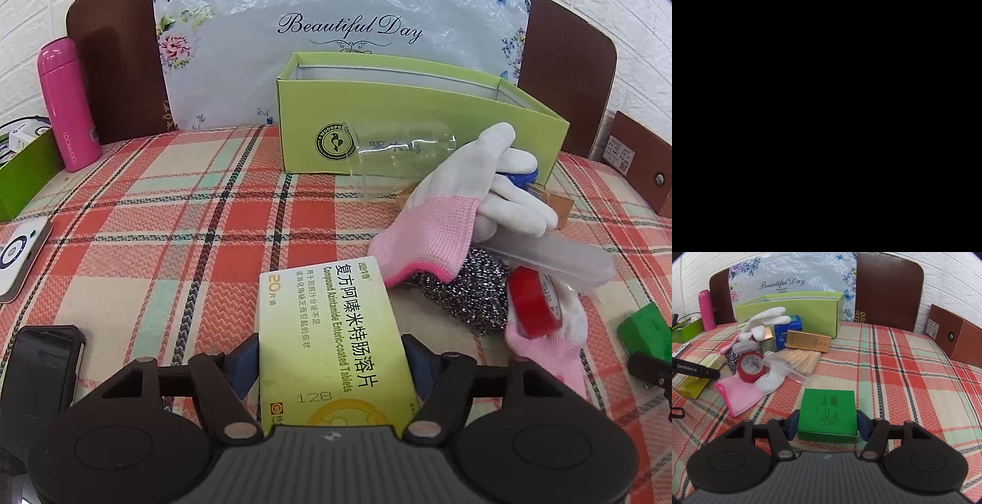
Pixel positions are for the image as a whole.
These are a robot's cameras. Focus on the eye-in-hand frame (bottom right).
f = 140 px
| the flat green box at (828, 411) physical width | 5.2 centimeters |
